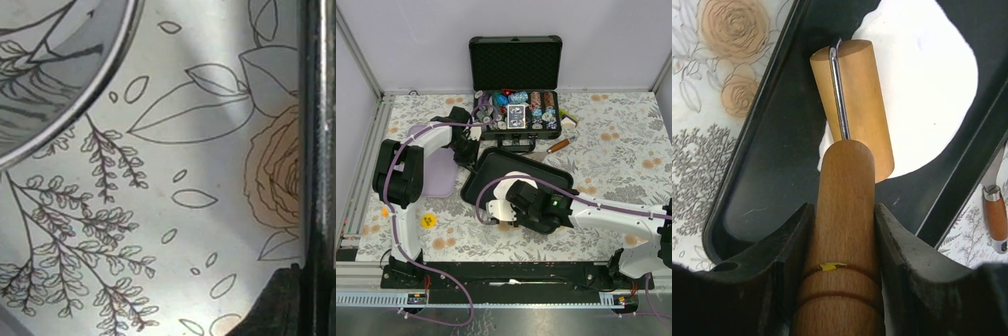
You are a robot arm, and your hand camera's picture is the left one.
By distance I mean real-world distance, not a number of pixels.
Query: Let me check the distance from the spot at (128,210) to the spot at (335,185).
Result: 5 centimetres
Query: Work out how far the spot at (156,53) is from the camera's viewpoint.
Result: 12 centimetres
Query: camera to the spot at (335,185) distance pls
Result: 14 centimetres
